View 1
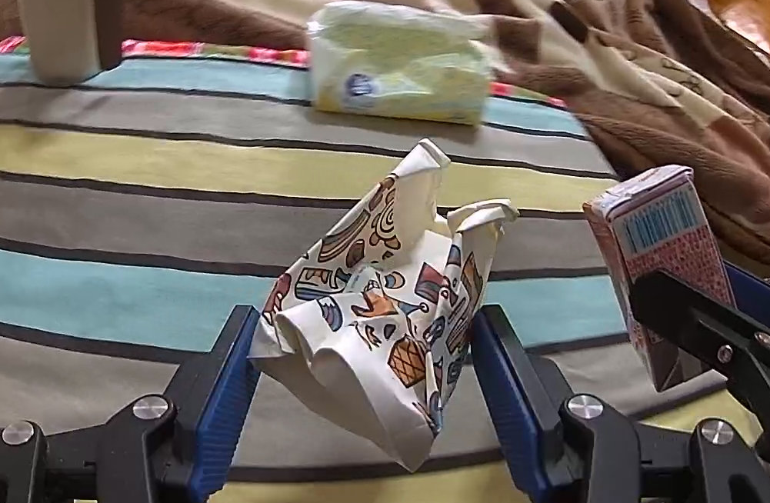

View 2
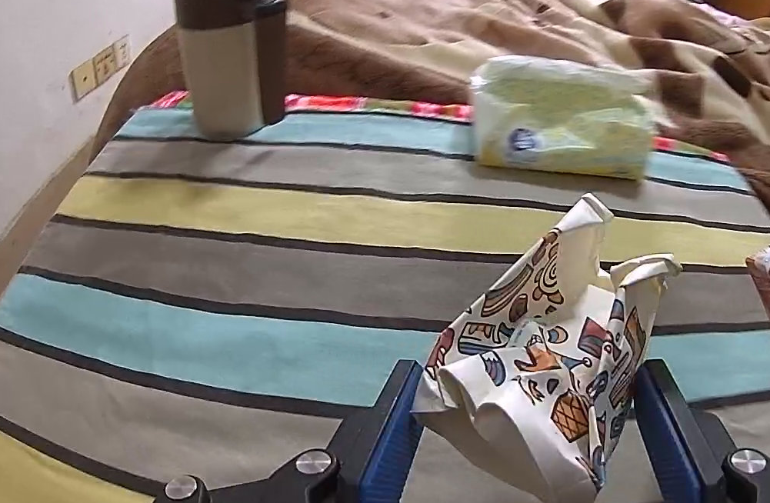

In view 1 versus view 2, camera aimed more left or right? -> right
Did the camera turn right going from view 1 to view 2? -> no
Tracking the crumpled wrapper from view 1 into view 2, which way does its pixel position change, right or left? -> right
